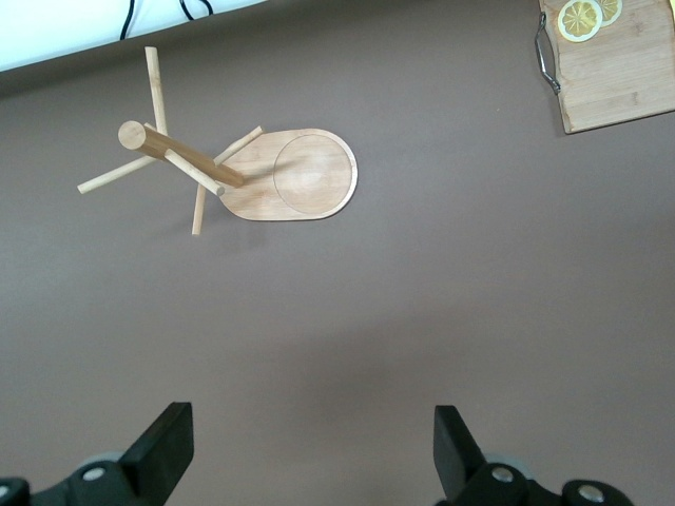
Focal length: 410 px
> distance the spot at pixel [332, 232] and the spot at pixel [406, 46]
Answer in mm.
297 mm.
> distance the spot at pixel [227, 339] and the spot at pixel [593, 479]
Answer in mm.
606 mm.
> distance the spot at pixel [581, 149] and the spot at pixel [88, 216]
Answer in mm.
768 mm.
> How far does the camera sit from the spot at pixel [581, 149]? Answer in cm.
59.7 cm.
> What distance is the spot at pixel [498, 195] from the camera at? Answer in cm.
60.9 cm.
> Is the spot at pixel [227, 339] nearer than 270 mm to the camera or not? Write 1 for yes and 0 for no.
0
